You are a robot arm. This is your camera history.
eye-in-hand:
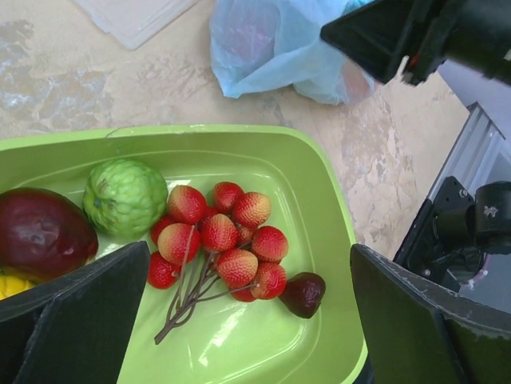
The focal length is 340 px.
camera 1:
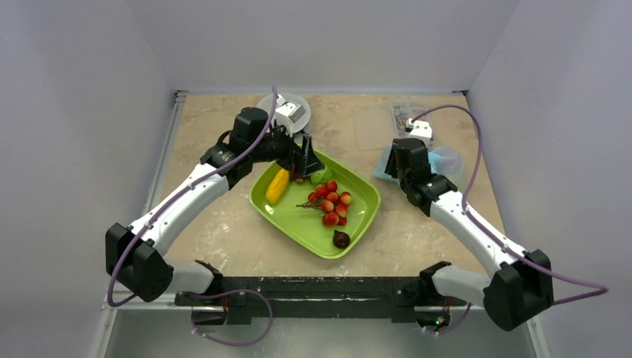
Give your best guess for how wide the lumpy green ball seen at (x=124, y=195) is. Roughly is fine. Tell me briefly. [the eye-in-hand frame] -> It's about 0.07 m across.
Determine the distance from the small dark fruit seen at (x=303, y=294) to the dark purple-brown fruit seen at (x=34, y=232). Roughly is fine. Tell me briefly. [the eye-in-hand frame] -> Estimated: 0.26 m.
